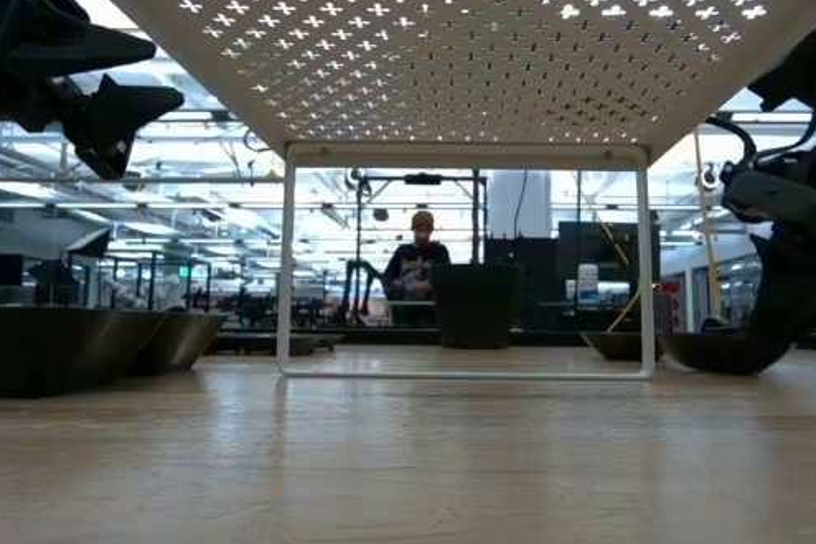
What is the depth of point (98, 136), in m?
0.385
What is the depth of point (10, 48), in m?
0.314
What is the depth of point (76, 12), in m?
0.403
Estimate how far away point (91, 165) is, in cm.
41.5
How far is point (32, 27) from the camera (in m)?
0.331
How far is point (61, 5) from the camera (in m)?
0.391
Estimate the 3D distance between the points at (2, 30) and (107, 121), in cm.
8.3
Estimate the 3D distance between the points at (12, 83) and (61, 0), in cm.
7.8
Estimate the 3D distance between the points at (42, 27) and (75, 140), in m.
0.087
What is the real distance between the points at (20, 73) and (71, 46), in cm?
3.3
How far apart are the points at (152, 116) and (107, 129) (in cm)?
3.1
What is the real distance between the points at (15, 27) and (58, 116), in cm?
7.4
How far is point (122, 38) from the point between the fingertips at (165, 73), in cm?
3.2
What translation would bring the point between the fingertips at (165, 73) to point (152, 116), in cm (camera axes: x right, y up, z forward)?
-2.1, -2.3, 2.1
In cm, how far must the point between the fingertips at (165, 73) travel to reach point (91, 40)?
4.4
